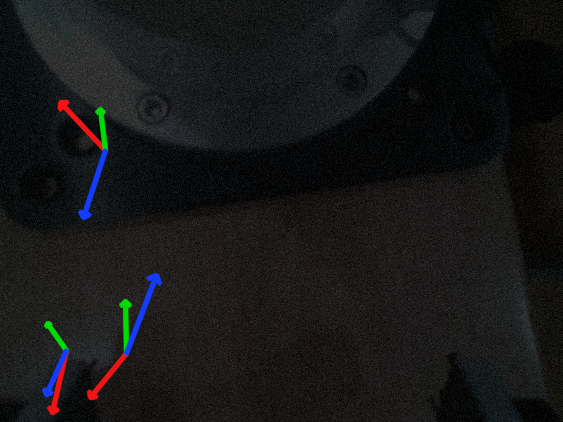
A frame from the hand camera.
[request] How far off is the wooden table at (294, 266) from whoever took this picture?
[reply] 176 millimeters.
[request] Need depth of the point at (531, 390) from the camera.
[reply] 175 millimeters.
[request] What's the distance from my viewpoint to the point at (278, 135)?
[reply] 157 millimeters.
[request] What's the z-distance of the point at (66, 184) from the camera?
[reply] 171 millimeters.
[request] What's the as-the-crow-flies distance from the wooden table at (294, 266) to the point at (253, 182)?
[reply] 31 millimeters.
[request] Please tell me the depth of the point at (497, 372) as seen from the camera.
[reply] 175 millimeters.
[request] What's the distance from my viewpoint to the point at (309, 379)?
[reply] 174 millimeters.
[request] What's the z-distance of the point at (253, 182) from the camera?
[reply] 160 millimeters.
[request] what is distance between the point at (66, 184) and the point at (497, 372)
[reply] 134 millimeters.
